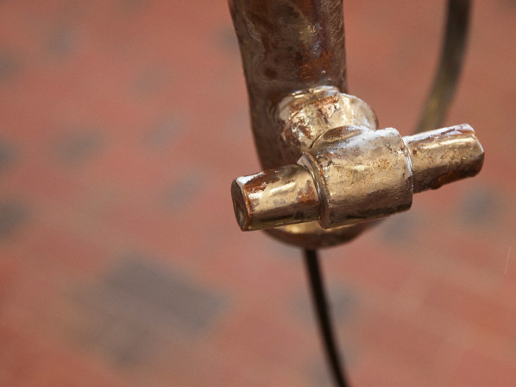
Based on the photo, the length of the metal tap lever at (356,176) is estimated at 62 mm.
